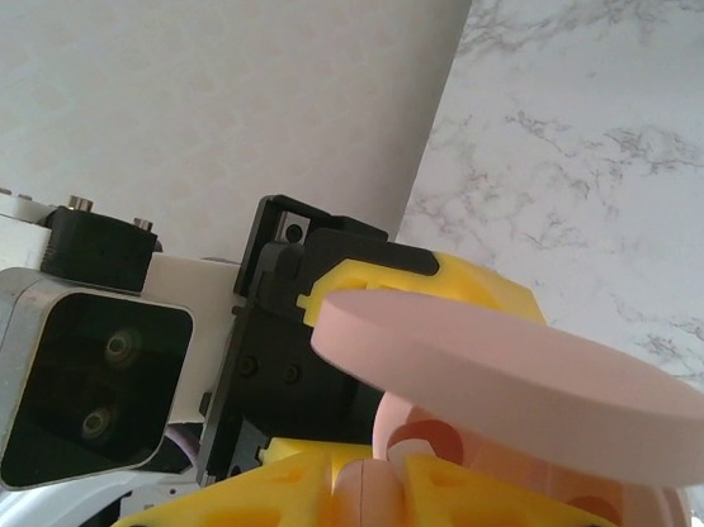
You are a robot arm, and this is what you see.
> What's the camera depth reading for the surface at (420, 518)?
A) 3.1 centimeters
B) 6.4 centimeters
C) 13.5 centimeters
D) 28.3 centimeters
B)
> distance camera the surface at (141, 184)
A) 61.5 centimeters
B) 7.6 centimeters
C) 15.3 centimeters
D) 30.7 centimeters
A)
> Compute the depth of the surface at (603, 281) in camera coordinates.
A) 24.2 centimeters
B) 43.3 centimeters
B)
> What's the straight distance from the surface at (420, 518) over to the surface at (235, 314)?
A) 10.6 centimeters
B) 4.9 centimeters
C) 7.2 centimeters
A)
